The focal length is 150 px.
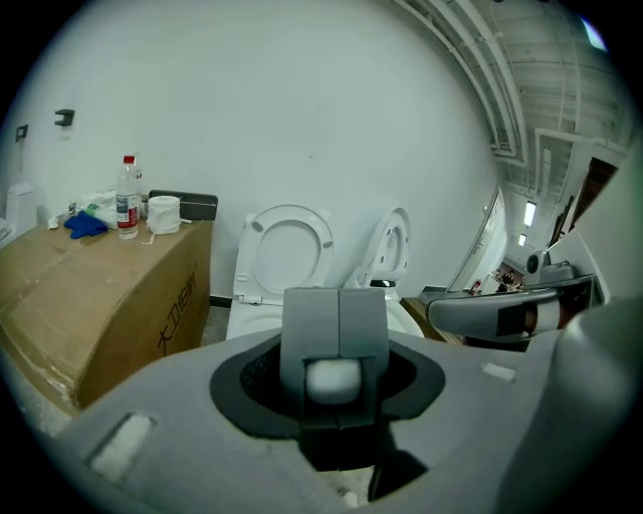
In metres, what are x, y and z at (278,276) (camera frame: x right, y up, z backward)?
(-0.175, -0.085, -0.573)

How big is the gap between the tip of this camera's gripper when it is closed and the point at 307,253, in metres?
0.483

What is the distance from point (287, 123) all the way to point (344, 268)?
3.049 feet

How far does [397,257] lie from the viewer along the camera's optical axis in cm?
101.8

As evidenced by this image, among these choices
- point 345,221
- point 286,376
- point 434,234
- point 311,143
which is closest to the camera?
point 286,376

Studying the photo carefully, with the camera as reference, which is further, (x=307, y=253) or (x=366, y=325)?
(x=307, y=253)

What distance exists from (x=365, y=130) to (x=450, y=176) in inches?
39.63

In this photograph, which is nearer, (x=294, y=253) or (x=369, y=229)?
(x=294, y=253)

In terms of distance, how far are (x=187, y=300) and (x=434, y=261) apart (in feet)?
6.946

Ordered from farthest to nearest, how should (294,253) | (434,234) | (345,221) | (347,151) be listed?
(434,234) → (345,221) → (347,151) → (294,253)

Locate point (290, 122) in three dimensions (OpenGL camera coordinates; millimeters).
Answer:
(-155, 620, -571)

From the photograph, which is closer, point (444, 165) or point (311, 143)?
point (311, 143)

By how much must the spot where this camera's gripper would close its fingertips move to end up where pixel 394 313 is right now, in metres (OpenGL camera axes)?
(0.493, -0.368, -0.874)

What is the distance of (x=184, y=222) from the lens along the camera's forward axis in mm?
435

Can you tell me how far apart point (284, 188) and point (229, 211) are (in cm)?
29.8

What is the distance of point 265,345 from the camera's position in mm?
76

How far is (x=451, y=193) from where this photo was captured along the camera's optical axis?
1.160 metres

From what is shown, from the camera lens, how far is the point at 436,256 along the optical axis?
1.515 metres

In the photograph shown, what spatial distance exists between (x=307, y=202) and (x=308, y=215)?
0.975 feet

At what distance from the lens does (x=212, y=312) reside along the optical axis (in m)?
0.820

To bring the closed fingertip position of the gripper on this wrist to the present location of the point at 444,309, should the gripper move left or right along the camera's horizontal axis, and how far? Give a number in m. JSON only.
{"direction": "right", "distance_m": 0.087}

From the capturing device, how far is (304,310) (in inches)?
3.11

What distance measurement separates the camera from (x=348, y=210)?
0.883 metres

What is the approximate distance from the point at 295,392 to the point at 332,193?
85.0 centimetres

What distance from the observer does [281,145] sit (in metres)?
0.608

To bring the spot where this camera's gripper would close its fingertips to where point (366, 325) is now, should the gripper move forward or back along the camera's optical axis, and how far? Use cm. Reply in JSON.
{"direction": "back", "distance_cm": 3.4}

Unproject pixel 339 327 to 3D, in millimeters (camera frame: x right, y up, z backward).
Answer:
(8, -38, -75)
